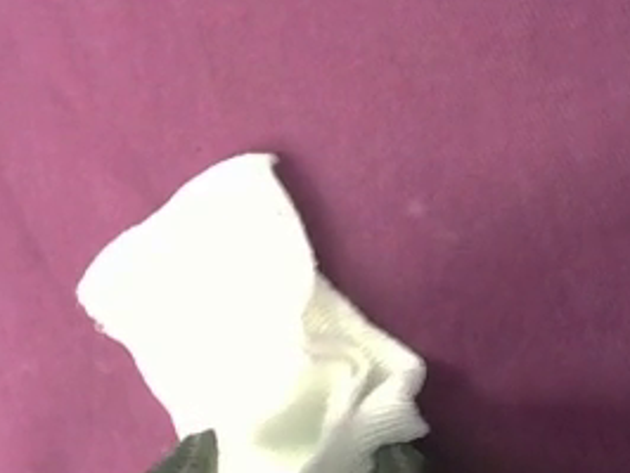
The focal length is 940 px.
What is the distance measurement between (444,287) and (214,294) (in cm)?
4.0

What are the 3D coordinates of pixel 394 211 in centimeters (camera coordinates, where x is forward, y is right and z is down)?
(13.4, 1.1, -0.3)

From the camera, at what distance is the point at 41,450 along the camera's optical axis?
21.6 cm

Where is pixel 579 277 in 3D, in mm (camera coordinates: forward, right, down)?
(117, 33, 5)

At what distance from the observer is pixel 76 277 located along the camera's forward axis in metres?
0.19

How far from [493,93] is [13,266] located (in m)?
0.13

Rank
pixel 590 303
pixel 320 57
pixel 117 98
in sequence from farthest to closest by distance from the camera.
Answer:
pixel 117 98 → pixel 320 57 → pixel 590 303

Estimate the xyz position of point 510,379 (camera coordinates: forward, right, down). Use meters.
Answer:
(0.126, 0.027, 0.020)

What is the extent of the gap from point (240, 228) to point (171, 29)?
0.121ft

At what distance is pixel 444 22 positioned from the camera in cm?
12.4

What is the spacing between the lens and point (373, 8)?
131 millimetres

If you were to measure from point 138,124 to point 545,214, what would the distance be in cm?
8.1

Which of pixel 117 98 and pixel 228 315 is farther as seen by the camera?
pixel 117 98

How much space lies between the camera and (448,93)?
0.12m

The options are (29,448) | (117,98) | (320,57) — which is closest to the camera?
(320,57)

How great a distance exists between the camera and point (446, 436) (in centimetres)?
13.5

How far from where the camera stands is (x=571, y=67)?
0.371 feet

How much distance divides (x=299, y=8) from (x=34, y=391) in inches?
4.66

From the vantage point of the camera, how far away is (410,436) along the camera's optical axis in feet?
0.45

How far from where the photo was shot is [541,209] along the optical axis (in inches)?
4.69

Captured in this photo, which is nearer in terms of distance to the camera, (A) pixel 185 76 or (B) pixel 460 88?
(B) pixel 460 88

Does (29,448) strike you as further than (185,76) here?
Yes

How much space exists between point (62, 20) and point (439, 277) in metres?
0.09
